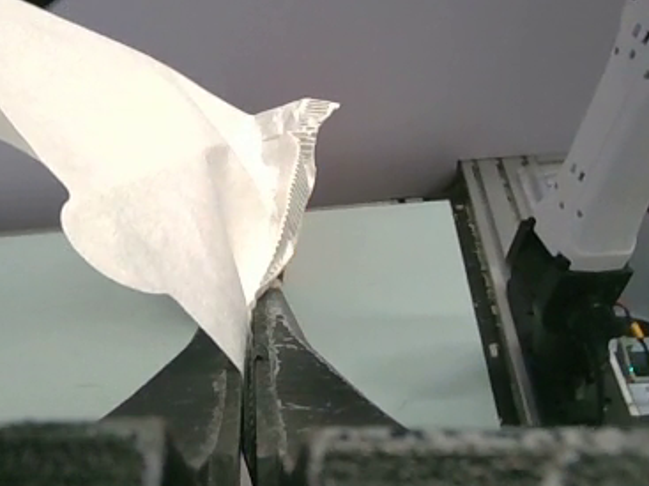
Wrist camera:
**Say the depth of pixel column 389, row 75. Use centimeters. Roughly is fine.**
80cm.

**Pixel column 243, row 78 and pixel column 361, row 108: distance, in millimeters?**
I'd say 146mm.

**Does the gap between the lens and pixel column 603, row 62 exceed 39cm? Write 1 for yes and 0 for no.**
1

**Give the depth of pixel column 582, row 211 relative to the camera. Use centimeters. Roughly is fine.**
50cm.

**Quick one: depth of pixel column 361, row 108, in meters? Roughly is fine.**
Approximately 0.83m.

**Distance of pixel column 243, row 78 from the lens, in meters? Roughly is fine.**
I'd estimate 0.80m.

